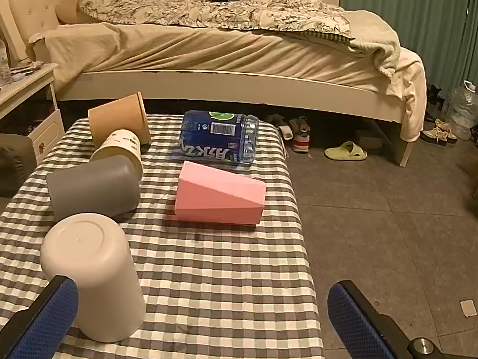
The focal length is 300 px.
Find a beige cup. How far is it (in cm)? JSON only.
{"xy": [121, 143], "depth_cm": 37.1}
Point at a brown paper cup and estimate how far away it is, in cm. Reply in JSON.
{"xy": [124, 112], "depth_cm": 43.1}
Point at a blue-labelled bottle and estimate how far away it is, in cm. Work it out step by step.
Location: (208, 134)
Endpoints: (181, 132), (257, 140)
Size in pixels = sqrt((257 - 181)^2 + (140 - 132)^2) = 76 px
Actual size ≈ 10.9 cm
Depth = focal length * actual size / size in pixels = 300 * 10.9 / 76 = 43.0 cm
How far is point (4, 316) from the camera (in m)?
0.240
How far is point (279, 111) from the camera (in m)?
1.500
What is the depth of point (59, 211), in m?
0.299
